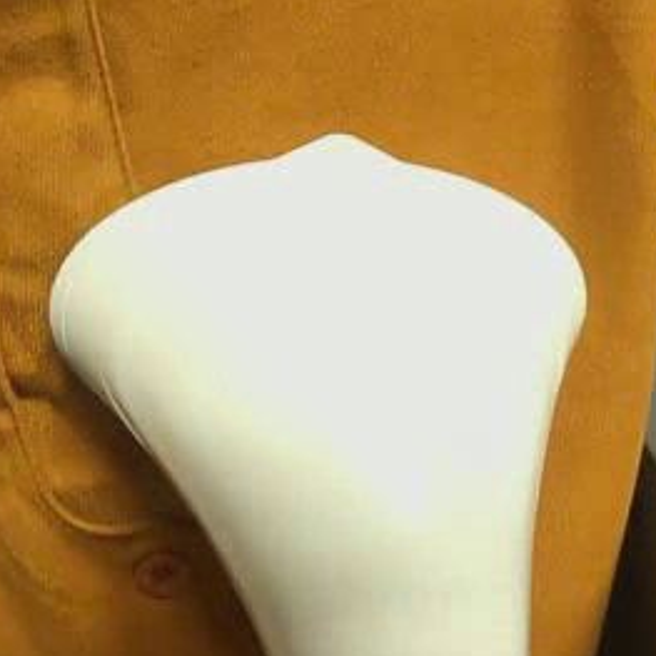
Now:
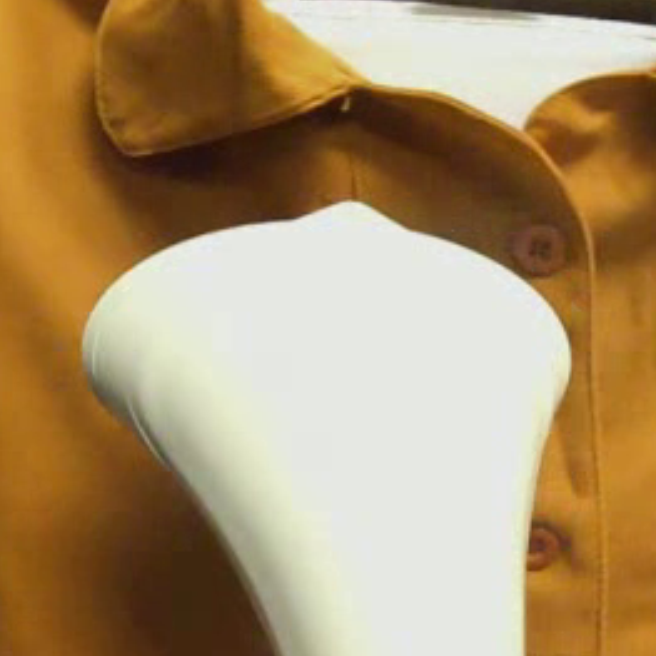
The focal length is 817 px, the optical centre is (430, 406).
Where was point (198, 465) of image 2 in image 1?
moved
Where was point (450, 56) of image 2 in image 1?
out of view
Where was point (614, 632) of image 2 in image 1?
out of view
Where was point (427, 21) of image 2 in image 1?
out of view
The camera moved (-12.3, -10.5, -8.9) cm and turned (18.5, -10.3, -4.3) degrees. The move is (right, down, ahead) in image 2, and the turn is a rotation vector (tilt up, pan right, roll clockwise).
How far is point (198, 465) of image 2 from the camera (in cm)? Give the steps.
Same point in image 1: it moved, so can't triangulate
Depth ≈ 12.9 cm
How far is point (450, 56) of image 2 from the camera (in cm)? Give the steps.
Same point in image 1: out of view, so can't triangulate
Depth ≈ 21.0 cm
